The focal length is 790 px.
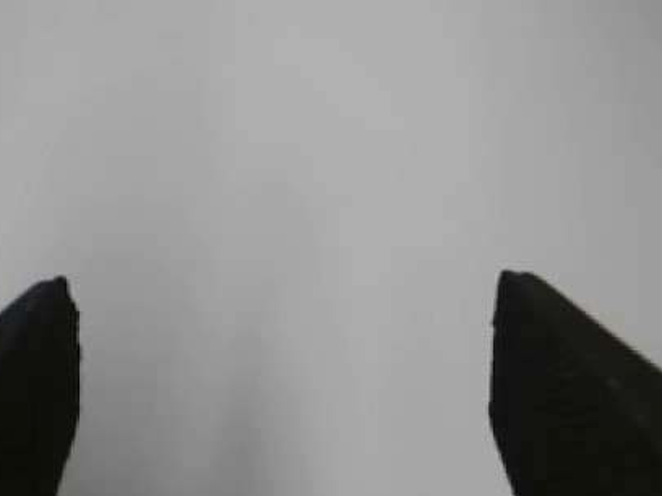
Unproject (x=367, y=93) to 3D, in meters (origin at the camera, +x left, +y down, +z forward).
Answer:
(-0.021, -0.089, 0.451)

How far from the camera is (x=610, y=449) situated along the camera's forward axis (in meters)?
0.09

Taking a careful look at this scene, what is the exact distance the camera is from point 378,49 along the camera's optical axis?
1.539ft

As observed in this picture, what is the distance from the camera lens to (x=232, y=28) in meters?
0.46

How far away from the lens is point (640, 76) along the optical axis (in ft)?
1.61

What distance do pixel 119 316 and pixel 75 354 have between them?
0.25m

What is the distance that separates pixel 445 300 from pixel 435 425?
0.201 feet

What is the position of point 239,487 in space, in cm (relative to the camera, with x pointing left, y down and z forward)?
(3.8, 9.7, 33.9)

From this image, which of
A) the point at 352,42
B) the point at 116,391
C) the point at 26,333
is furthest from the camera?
the point at 352,42

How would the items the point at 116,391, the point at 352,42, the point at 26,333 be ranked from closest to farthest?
the point at 26,333
the point at 116,391
the point at 352,42

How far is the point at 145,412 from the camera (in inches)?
13.64

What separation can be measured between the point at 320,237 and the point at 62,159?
0.14 meters

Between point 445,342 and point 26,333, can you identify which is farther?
point 445,342

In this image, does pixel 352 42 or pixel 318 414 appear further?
pixel 352 42

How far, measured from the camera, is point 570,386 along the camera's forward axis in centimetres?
9.7

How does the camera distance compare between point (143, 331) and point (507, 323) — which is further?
point (143, 331)

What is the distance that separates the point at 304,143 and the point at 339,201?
0.132 ft

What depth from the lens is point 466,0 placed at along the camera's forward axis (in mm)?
501

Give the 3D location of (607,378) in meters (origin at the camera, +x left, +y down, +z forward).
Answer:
(-0.030, 0.014, 0.092)

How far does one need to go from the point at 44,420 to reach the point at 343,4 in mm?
419

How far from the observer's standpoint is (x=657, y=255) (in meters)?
0.43

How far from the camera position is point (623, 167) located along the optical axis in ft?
1.49

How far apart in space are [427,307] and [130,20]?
23.7cm
